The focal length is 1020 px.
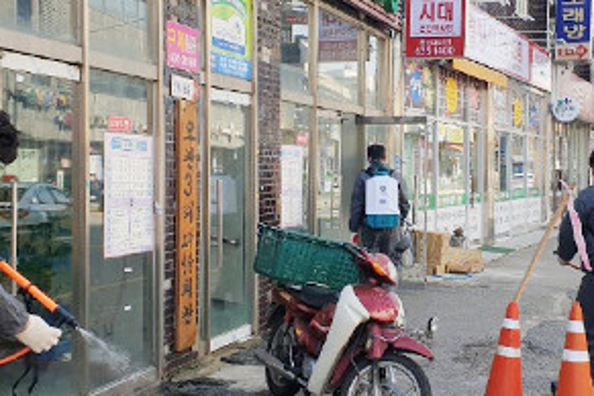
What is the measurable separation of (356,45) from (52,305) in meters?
9.35

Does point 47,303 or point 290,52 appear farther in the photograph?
point 290,52

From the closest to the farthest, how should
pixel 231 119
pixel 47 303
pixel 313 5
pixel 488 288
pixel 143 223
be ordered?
pixel 47 303, pixel 143 223, pixel 231 119, pixel 313 5, pixel 488 288

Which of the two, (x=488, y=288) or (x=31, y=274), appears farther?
(x=488, y=288)

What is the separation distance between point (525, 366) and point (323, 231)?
393cm

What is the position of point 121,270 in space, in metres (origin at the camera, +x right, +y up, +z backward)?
(-1.23, -0.51, -7.21)

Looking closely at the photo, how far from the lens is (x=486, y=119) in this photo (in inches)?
815

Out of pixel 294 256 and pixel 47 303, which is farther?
pixel 294 256

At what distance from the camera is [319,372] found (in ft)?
20.1

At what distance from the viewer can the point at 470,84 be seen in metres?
19.5

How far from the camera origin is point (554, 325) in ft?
34.3

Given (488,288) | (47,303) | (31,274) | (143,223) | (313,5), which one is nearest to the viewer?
(47,303)

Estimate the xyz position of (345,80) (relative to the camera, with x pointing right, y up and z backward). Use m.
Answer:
(0.59, 1.41, -12.32)

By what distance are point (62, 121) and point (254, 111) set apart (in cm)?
303

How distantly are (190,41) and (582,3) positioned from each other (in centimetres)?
1863

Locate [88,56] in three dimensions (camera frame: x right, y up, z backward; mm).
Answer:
(-1340, 913, -6700)

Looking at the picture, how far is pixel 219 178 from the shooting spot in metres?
8.83

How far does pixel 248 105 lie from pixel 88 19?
8.88ft

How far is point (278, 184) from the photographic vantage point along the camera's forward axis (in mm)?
9956

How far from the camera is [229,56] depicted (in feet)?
29.1

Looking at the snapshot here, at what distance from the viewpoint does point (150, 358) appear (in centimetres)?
761

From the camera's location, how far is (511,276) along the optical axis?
14.9 meters

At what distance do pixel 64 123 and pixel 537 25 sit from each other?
20.5 metres
